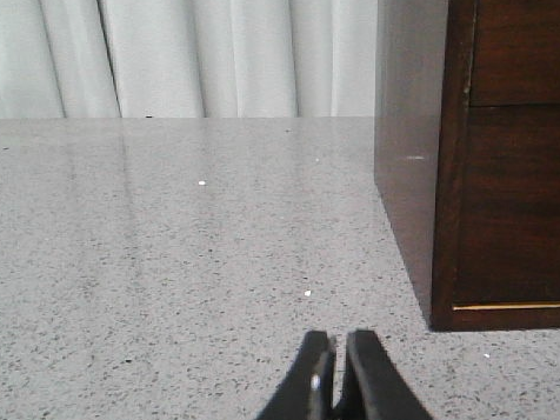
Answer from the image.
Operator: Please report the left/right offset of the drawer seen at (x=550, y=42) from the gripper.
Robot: 9 centimeters to the right.
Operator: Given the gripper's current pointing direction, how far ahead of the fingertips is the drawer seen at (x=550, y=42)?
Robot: 16 centimeters ahead.
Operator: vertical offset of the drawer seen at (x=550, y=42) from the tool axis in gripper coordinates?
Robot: It's 5 centimeters up.
